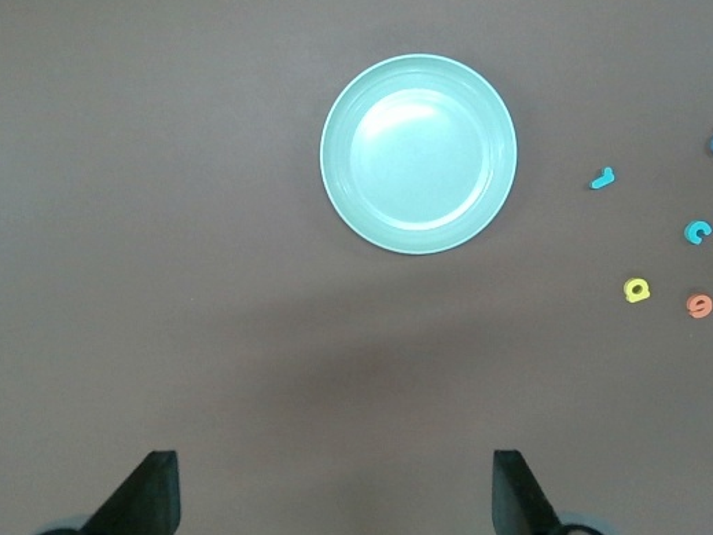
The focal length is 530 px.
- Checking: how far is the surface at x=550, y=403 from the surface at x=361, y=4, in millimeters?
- 476 mm.
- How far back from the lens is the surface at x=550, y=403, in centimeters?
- 60.2 cm.
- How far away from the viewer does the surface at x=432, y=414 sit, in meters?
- 0.605 m.
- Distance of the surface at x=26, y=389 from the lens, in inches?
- 23.7 in.
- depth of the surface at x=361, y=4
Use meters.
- 0.527 m.
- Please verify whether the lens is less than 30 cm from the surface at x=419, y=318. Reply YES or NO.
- NO.
